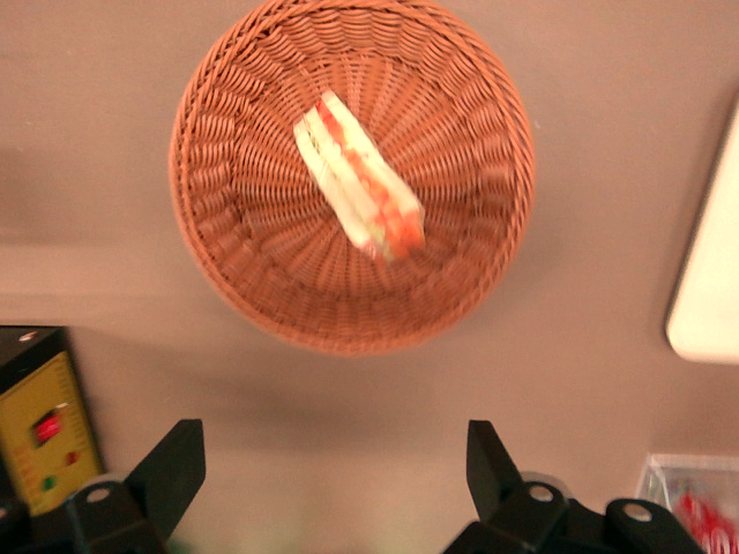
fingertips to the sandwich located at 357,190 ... 18.4 centimeters.
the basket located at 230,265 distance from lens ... 40.1 centimeters.
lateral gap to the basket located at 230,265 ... Left by 11.4 centimeters.
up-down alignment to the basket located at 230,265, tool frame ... Up by 2.7 centimeters.
